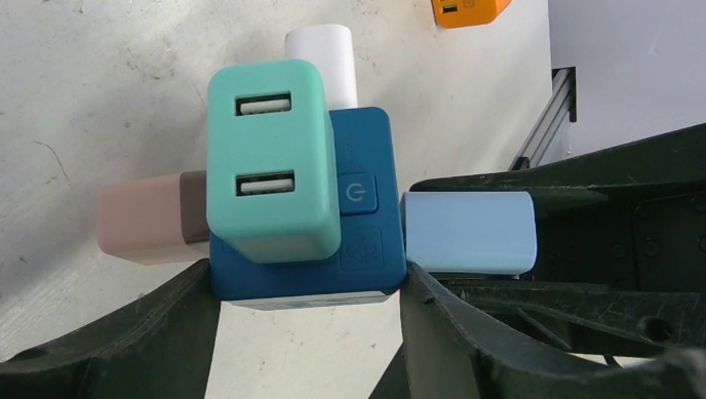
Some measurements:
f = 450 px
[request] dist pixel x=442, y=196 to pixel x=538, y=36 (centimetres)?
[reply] about 48.9 centimetres
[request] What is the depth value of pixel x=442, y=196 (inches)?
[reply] about 6.0 inches
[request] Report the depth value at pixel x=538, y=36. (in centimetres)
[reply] about 55.7 centimetres
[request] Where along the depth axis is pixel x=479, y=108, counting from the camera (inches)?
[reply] about 17.8 inches
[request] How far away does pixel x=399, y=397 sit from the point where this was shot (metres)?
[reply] about 0.404 metres
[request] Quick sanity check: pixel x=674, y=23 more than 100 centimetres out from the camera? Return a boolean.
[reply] false
